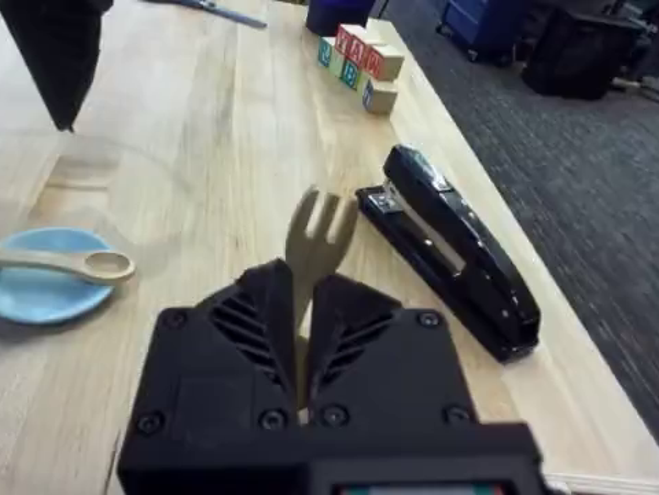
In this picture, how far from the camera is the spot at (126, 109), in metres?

0.471 metres

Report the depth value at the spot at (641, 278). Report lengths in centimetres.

204.4 centimetres

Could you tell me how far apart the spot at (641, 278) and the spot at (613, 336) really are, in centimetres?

43.7 centimetres

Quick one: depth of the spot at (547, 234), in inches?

83.6 inches

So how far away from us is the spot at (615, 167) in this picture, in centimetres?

279.7 centimetres

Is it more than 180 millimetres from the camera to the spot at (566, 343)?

Yep

